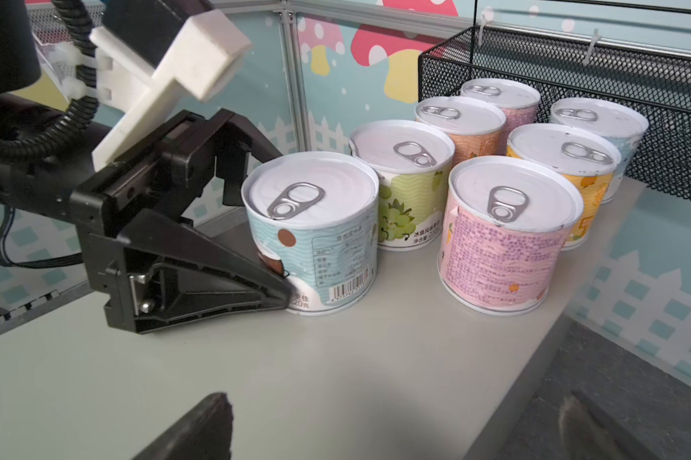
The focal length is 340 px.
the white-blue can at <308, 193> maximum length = 94 mm
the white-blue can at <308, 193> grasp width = 65 mm
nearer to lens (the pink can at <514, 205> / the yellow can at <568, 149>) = the pink can
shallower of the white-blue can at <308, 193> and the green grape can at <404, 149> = the white-blue can
